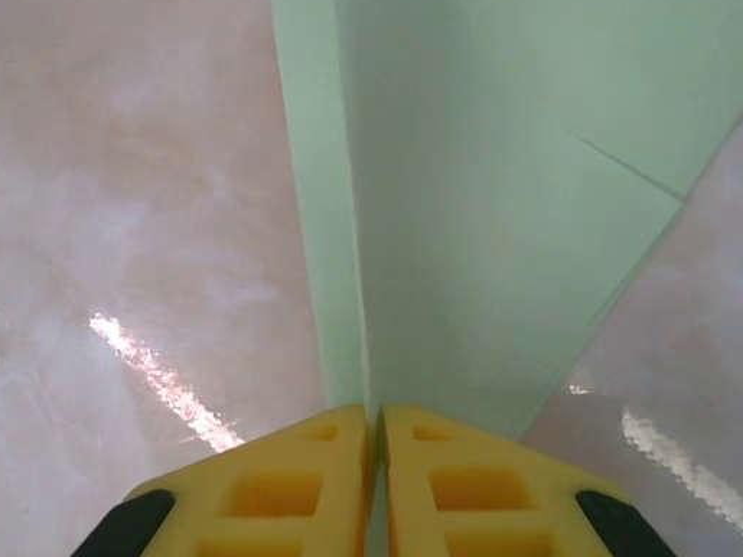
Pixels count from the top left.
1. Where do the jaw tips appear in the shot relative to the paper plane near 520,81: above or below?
Below
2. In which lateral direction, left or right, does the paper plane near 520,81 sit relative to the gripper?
Right
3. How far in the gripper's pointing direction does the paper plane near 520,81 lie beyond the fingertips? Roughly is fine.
3 cm
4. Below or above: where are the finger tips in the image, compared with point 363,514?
Above
